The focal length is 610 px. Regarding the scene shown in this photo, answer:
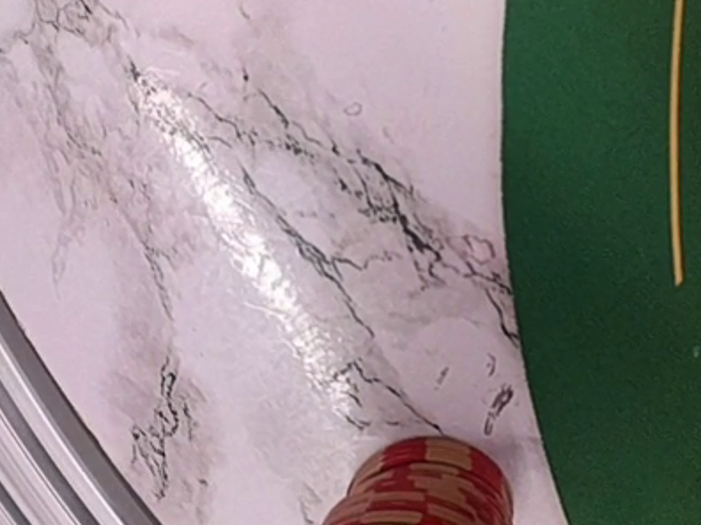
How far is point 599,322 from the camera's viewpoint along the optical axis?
12.5cm

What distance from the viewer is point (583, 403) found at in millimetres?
128

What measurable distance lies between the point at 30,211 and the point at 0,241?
0.048ft

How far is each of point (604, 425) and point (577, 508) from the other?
2.3 cm

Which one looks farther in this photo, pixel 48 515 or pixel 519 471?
pixel 48 515

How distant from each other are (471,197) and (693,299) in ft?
0.180

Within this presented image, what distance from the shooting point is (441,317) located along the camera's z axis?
0.133 m

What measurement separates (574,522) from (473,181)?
0.282 feet

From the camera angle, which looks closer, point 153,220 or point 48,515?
point 153,220

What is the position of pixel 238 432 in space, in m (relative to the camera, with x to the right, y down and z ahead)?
(-0.029, 0.042, 0.147)

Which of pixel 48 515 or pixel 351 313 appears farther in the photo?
pixel 48 515

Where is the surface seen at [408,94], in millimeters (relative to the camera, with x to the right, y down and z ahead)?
(12, -36, 127)

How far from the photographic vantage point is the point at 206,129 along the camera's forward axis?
136mm

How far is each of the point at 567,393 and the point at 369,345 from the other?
4.6 centimetres

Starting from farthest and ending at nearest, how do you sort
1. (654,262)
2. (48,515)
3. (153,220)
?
(48,515) → (153,220) → (654,262)

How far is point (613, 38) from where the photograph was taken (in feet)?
0.377

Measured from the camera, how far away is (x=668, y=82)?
114 mm

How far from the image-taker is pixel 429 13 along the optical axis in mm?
123

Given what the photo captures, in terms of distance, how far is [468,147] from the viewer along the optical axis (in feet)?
0.414

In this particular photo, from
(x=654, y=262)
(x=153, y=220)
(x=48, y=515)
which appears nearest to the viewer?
(x=654, y=262)

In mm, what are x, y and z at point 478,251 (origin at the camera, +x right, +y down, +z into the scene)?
(28, -2, 129)

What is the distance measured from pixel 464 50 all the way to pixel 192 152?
65 millimetres

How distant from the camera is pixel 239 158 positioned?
13.6 cm
